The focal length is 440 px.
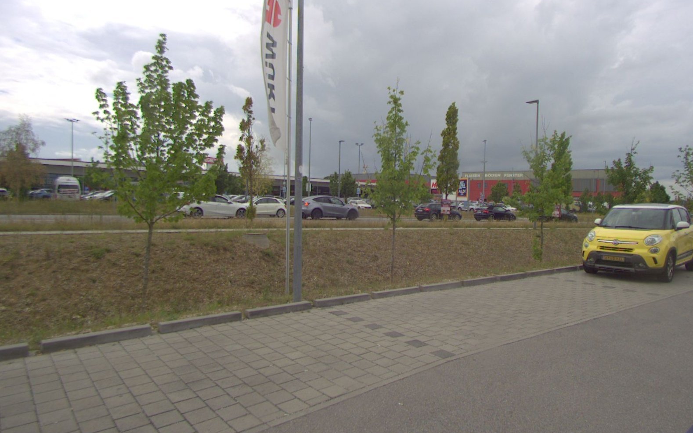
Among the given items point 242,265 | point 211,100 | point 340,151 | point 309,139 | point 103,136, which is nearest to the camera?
point 103,136

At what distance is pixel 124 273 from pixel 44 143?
2711 centimetres

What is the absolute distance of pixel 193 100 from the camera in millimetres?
8736

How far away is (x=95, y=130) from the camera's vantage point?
27.2 feet

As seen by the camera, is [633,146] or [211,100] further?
[633,146]

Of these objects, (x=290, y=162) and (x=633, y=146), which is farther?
(x=633, y=146)

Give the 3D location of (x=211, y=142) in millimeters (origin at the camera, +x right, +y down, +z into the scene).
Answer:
(-2765, -1447, 8970)

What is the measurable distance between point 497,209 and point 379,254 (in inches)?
947

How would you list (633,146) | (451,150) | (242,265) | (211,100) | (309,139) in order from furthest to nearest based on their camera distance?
(309,139) > (451,150) > (633,146) > (242,265) > (211,100)

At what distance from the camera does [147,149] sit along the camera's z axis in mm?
8790

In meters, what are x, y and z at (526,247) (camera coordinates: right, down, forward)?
(8.77, 1.45, 20.97)

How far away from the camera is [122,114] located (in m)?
8.74

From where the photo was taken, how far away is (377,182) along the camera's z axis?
43.1 ft

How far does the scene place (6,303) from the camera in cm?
925

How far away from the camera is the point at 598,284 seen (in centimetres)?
858

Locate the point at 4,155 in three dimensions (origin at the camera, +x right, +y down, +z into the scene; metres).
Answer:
(-24.24, -4.21, 31.65)

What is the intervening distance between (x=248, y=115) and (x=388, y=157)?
30.4 feet

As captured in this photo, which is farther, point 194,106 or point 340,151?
point 340,151

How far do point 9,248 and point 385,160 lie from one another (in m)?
9.62

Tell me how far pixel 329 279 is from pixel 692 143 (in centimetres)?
2378

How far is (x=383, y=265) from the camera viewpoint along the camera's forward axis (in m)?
15.3

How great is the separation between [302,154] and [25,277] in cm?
743

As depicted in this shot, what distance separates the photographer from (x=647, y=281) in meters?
9.05
